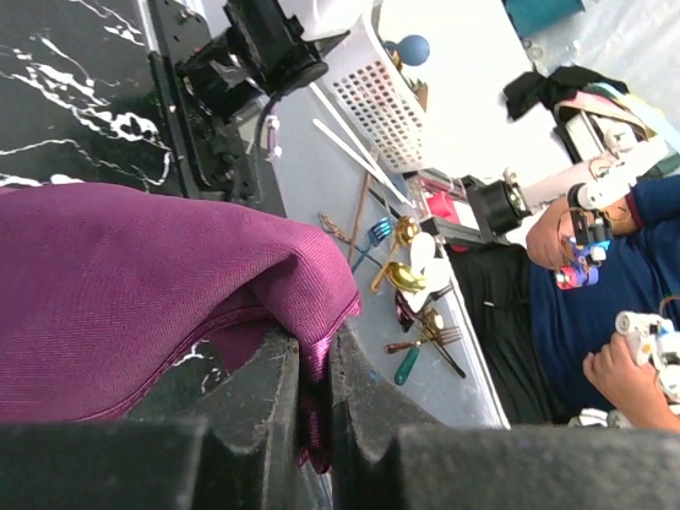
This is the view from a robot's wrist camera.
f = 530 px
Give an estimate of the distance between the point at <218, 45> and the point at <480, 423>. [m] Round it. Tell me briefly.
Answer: Around 0.59 metres, point to point.
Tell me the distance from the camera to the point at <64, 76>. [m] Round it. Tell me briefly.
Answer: The depth is 0.35 metres.
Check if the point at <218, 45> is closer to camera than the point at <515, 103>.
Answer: yes
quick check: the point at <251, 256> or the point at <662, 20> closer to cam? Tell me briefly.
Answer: Going with the point at <251, 256>.
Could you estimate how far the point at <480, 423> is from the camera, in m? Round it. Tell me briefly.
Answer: Depth: 0.74 metres.
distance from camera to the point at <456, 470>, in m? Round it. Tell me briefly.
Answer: It's 0.03 metres away.
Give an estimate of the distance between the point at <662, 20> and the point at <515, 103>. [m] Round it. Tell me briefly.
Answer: roughly 0.62 metres
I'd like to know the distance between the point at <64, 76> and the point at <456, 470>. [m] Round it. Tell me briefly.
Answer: Around 0.39 metres, point to point.
